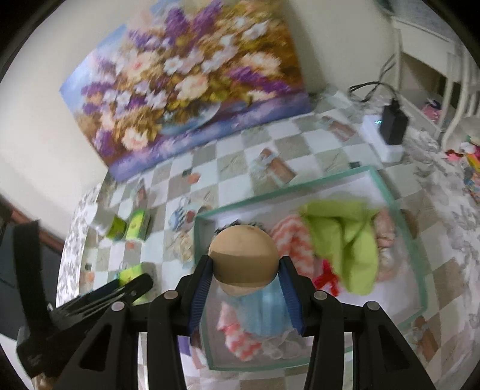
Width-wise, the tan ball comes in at 1.7 inches.
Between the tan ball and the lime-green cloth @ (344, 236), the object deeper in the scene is the lime-green cloth.
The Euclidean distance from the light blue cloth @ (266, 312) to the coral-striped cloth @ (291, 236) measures 3.8 inches.
